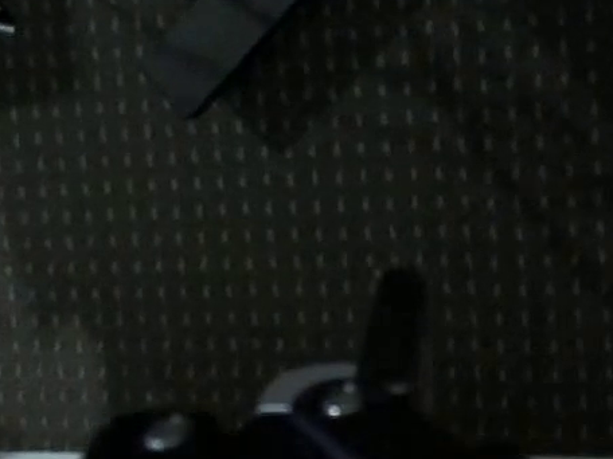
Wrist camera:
Q: If I drew a straight line from the spot at x=347, y=219 to the spot at x=133, y=321, how long would it be (cm)?
A: 26.6 cm.
Q: What's the distance from my viewpoint to the spot at x=320, y=200 (cm)?
A: 99.1 cm.
Q: Which of these two is further from the camera: the spot at x=51, y=20, the spot at x=578, y=98?
A: The spot at x=51, y=20.
Q: Work out which of the spot at x=88, y=273 and the spot at x=557, y=95 is closer to the camera.
A: The spot at x=557, y=95.
Q: How much is the distance from the spot at x=578, y=98 to the spot at x=557, y=95 (cm)?
A: 2.0 cm.
Q: i need the depth for the spot at x=347, y=219
[cm]
A: 98.2 cm.
Q: Is the gap between the camera and the spot at x=133, y=321 smaller than 60 cm?
A: Nope.
